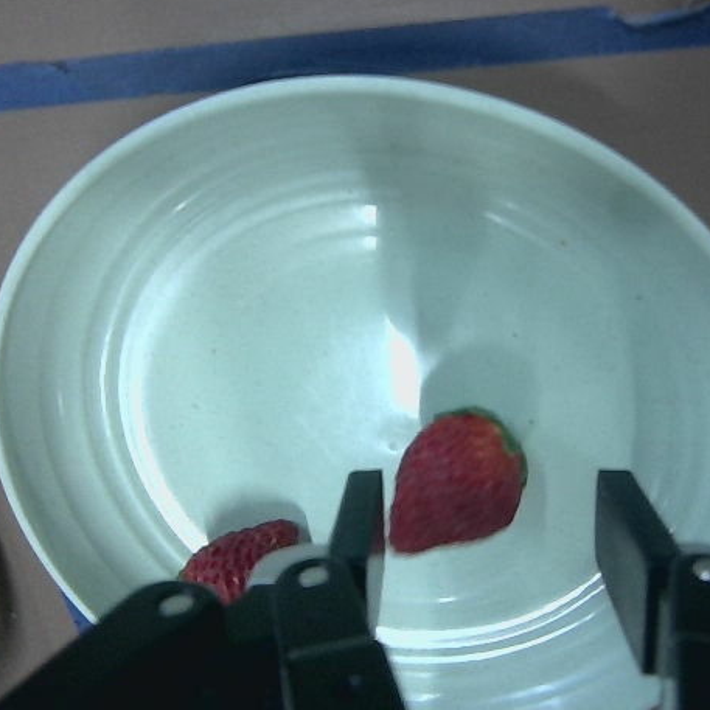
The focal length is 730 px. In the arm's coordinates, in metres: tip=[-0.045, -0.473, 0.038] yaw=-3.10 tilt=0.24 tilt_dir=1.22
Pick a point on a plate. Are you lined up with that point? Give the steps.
Plate: pixel (305, 266)
Going straight down, the gripper lands at: (497, 451)
Offset right in the picture: about -0.048 m
Offset up in the picture: about 0.043 m
Picture right, in the arm's axes = (cos(yaw), sin(yaw)) = (cos(-3.10), sin(-3.10)) = (-0.999, -0.042)
Picture up, in the arm's axes = (-sin(yaw), cos(yaw)) = (0.042, -0.999)
Move = offset right * picture right + offset up * picture up = -0.048 * (-0.999, -0.042) + 0.043 * (0.042, -0.999) = (0.050, -0.041) m
Goal = tip + move = (-0.045, -0.473) + (0.050, -0.041) = (0.005, -0.514) m
Distance to move = sqrt(0.050^2 + (-0.041)^2) = 0.065 m
Lined up (within 0.02 m)? 0.065 >= 0.02, so no
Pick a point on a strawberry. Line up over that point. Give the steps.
Strawberry: pixel (463, 468)
Going straight down, the gripper lands at: (497, 451)
Offset right in the picture: about -0.008 m
Offset up in the picture: about -0.002 m
Picture right, in the arm's axes = (cos(yaw), sin(yaw)) = (cos(-3.10), sin(-3.10)) = (-0.999, -0.042)
Picture up, in the arm's axes = (-sin(yaw), cos(yaw)) = (0.042, -0.999)
Move = offset right * picture right + offset up * picture up = -0.008 * (-0.999, -0.042) + (-0.002) * (0.042, -0.999) = (0.008, 0.002) m
Goal = tip + move = (-0.045, -0.473) + (0.008, 0.002) = (-0.037, -0.471) m
Distance to move = sqrt(0.008^2 + 0.002^2) = 0.008 m
Lined up to begin with (within 0.02 m)? 0.008 < 0.02, so yes
